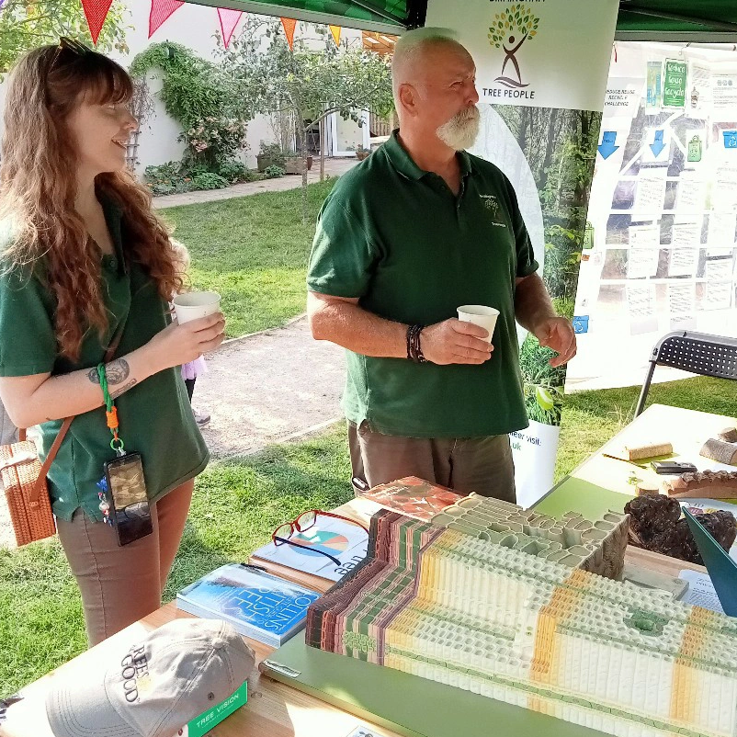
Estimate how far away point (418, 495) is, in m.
2.096
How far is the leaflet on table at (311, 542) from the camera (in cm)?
186.0
